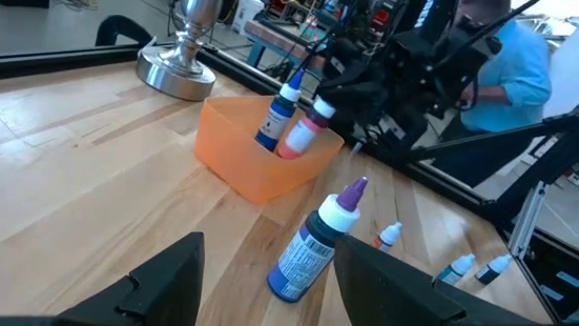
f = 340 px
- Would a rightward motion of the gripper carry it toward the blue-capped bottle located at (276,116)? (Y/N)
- Y
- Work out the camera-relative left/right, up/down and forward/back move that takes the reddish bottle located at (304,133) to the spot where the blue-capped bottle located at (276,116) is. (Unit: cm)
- 3.5 centimetres left, 2.5 centimetres up, 1.3 centimetres forward
